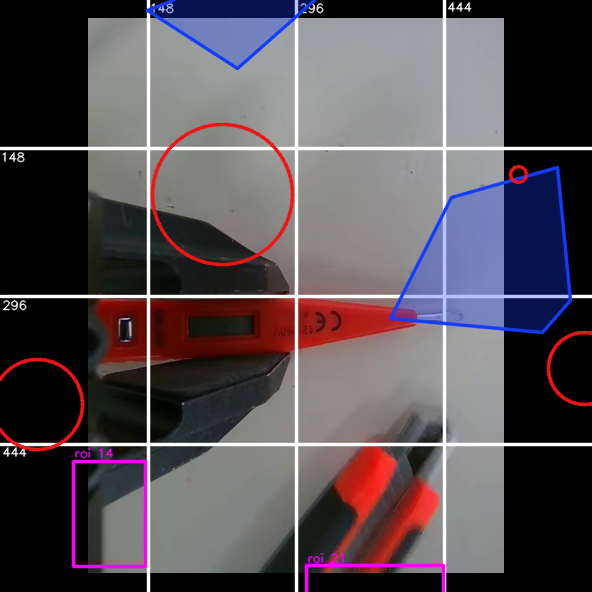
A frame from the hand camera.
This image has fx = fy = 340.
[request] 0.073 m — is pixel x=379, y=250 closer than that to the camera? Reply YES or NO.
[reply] NO
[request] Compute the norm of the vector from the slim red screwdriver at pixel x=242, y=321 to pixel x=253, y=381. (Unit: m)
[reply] 0.02 m
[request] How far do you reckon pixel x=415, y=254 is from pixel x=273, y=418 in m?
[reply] 0.07 m
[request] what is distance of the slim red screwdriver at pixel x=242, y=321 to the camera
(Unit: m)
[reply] 0.09 m
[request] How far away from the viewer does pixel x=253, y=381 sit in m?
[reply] 0.07 m
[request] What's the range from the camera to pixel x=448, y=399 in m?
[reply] 0.11 m
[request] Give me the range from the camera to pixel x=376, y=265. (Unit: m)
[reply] 0.11 m
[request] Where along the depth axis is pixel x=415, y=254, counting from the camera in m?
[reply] 0.11 m
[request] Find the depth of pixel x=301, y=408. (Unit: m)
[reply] 0.10 m
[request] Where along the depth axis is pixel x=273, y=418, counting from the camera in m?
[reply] 0.10 m
